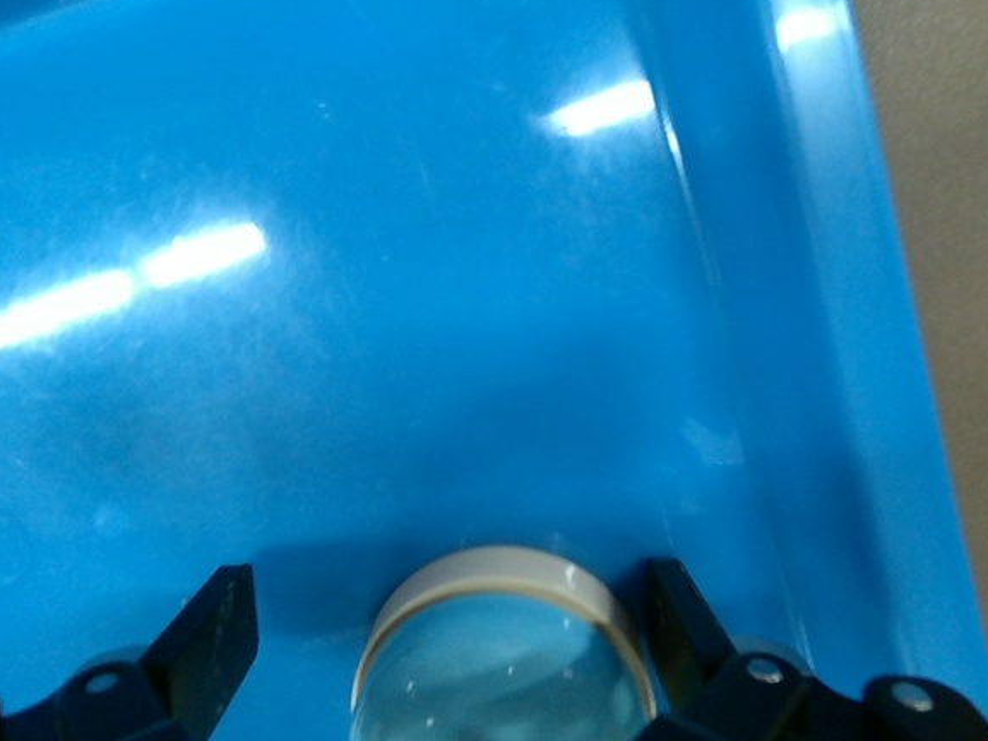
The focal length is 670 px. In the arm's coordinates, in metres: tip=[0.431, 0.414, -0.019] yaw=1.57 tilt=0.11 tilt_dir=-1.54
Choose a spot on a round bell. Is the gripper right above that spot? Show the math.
Round bell: pixel (507, 658)
Going straight down, the gripper lands at: (450, 574)
Offset right in the picture: about 0.017 m
Offset up in the picture: about 0.005 m (measured parallel to the ground, though from here the point appears below the landing spot)
Picture right, in the arm's axes = (cos(yaw), sin(yaw)) = (cos(1.57), sin(1.57)) = (0.001, 1.000)
Picture up, in the arm's axes = (-sin(yaw), cos(yaw)) = (-1.000, 0.001)
Move = offset right * picture right + offset up * picture up = 0.017 * (0.001, 1.000) + 0.005 * (-1.000, 0.001) = (-0.005, 0.017) m
Target = tip + move = (0.431, 0.414) + (-0.005, 0.017) = (0.426, 0.431) m
Distance to move = sqrt((-0.005)^2 + 0.017^2) = 0.018 m
Lined up (within 0.02 m)? 0.018 < 0.02, so yes
